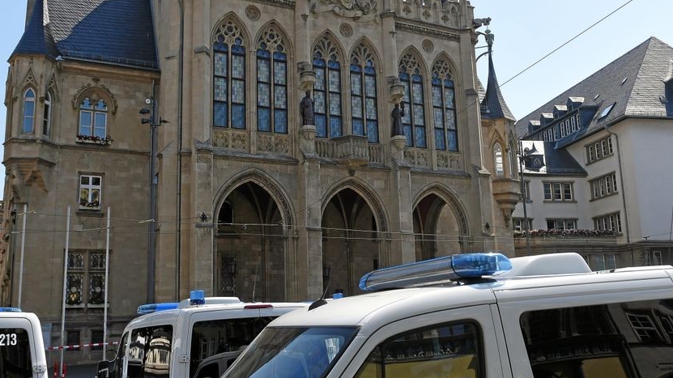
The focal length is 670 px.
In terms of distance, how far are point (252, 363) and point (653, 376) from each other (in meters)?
2.23

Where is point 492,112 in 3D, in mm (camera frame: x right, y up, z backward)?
(7612, 3716, -32660)

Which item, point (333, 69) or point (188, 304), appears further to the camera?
point (333, 69)

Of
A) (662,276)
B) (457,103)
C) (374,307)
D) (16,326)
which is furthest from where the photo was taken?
(457,103)

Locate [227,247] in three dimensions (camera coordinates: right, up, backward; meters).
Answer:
(-4.55, -2.44, -27.96)

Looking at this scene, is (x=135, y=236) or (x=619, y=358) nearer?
(x=619, y=358)

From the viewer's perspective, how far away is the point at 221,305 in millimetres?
7702

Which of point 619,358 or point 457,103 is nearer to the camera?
point 619,358

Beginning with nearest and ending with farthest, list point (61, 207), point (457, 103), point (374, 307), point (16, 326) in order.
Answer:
point (374, 307), point (16, 326), point (61, 207), point (457, 103)

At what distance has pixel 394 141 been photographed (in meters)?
27.6

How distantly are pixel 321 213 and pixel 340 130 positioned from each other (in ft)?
13.1

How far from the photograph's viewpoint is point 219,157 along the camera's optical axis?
2444 centimetres

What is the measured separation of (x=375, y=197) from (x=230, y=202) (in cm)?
628

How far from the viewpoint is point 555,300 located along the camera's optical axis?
11.9 feet

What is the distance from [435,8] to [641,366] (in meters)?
28.9

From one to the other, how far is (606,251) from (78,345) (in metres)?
29.9

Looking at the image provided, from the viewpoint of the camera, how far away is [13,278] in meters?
23.9

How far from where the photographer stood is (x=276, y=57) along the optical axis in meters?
26.9

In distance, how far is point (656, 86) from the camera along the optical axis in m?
43.2

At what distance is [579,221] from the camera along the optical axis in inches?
1726

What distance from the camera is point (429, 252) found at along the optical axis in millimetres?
32752

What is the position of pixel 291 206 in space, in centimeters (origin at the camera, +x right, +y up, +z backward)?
(-173, -67, -2541)

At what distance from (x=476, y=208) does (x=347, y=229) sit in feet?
19.1
